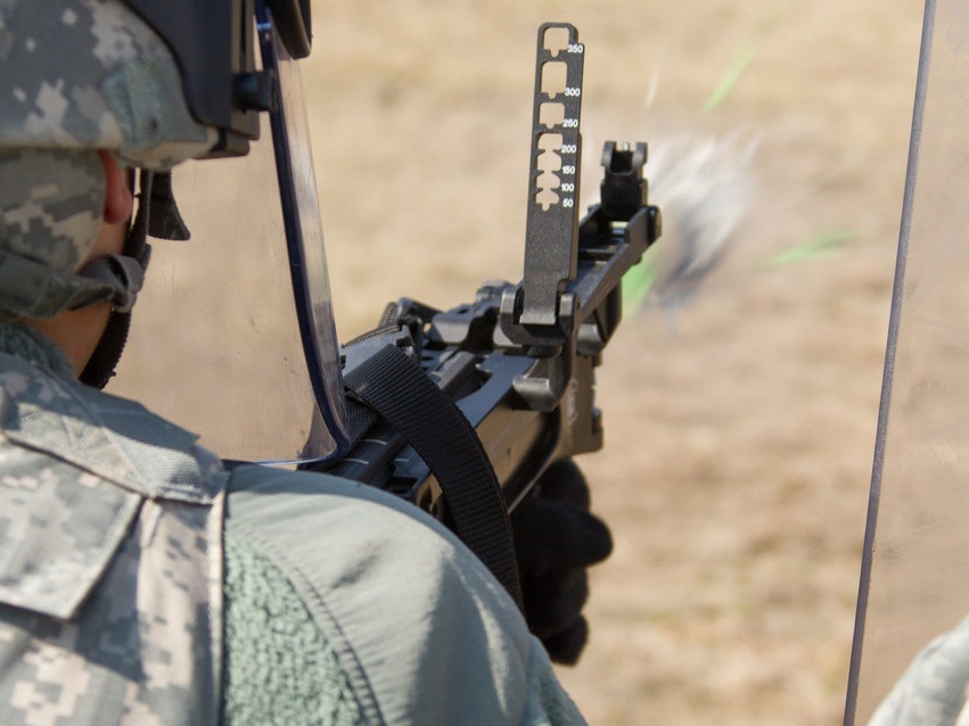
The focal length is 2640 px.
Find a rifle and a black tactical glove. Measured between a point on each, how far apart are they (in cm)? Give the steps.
Rifle: at (508, 339), depth ~ 149.0 cm
Black tactical glove: at (559, 558), depth ~ 155.4 cm
Difference across the image ~ 13.1 cm
Depth difference = 155.4 - 149.0 = 6.4 cm
Distance = sqrt(difference across the image**2 + depth difference**2) = sqrt(13.1**2 + 6.4**2) = 14.6 cm
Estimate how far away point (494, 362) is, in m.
1.509
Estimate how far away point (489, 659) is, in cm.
108.8
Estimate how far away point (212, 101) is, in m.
1.151
